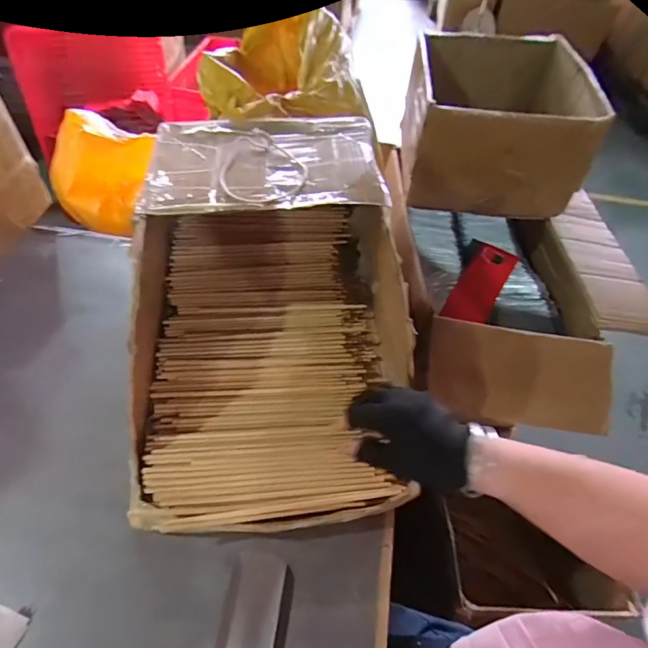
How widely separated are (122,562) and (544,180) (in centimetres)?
87.1

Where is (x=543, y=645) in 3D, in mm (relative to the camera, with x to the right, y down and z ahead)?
(184, 268, 359)

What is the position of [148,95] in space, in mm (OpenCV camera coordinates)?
(-657, -855, 1611)

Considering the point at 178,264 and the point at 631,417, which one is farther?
the point at 631,417

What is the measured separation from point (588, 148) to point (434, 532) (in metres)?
0.676

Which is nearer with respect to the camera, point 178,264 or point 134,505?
point 134,505

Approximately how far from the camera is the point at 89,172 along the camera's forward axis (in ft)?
3.550

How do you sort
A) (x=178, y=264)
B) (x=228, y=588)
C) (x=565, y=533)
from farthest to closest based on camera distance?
(x=178, y=264) → (x=228, y=588) → (x=565, y=533)

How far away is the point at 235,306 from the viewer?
63.5 centimetres

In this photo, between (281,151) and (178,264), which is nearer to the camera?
(281,151)

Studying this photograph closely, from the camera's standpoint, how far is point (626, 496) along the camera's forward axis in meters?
0.328

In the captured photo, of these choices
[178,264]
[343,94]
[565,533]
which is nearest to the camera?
[565,533]

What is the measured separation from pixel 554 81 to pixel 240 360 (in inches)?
34.96

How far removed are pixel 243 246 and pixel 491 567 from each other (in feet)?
2.928

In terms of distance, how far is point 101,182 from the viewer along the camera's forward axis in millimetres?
1105

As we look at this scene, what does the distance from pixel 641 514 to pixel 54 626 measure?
52.2cm

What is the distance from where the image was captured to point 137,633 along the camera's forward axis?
0.412m

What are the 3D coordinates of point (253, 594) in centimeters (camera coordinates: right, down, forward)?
(-7.1, 27.3, 43.4)

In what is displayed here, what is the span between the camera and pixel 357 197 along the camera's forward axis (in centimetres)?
49.7

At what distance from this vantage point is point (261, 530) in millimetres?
444

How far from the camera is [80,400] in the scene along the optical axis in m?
0.542

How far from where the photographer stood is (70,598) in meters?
0.426

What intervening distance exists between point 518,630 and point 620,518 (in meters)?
0.136
